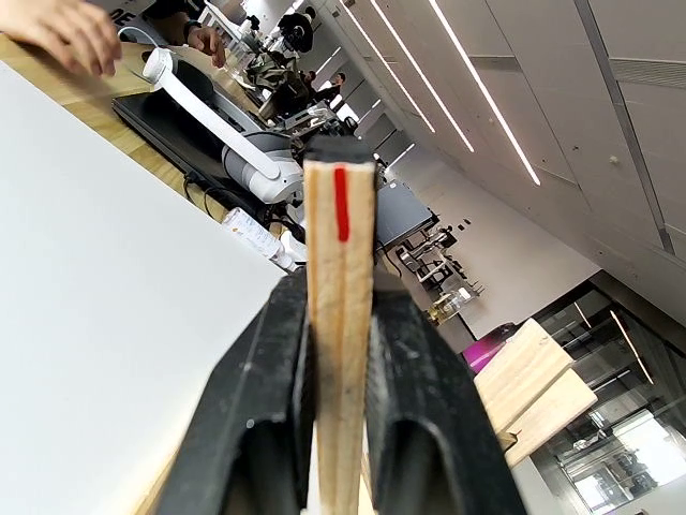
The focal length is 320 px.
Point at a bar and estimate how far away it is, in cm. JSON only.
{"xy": [339, 246], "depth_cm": 6.4}
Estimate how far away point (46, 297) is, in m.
0.214
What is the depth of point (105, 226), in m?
0.293
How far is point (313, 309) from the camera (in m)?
0.068
